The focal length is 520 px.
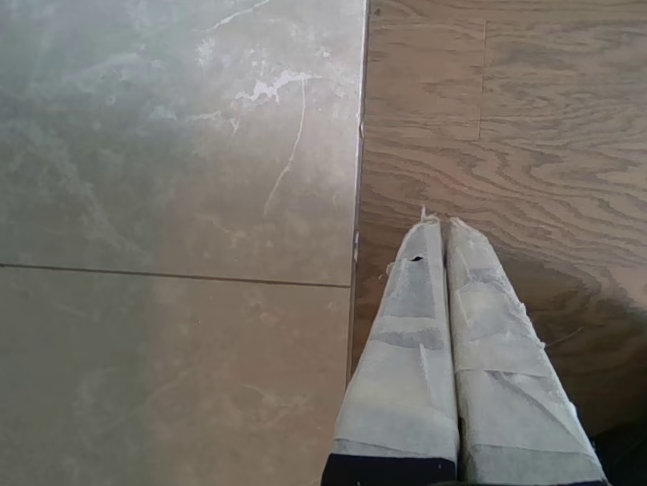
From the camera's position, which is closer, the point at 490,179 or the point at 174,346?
the point at 490,179

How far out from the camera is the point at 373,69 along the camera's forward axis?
1.895ft

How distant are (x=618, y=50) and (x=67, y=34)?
0.613 meters

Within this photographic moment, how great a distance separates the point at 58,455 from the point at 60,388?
0.084 m

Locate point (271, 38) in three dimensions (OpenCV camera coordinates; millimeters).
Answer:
(-55, -227, 594)

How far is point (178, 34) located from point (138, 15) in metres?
0.050

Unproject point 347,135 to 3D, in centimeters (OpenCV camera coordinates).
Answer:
(3.0, -11.9, 58.4)

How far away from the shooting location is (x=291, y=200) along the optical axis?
1.957 ft

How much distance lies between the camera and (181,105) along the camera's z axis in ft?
2.010

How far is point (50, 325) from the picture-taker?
0.653 meters

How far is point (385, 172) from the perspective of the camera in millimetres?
581

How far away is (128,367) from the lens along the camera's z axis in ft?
2.082

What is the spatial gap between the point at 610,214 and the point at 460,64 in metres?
0.236

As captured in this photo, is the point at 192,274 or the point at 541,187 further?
the point at 192,274

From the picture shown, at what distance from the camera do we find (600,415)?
55.1 cm

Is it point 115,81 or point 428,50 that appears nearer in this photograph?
point 428,50

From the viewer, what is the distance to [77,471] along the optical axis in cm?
65.8

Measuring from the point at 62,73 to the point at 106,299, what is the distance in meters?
0.261

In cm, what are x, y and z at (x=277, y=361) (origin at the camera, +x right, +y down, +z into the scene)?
(-5.0, 13.6, 60.3)

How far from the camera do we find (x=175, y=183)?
616mm

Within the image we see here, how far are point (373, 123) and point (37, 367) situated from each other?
1.620 ft
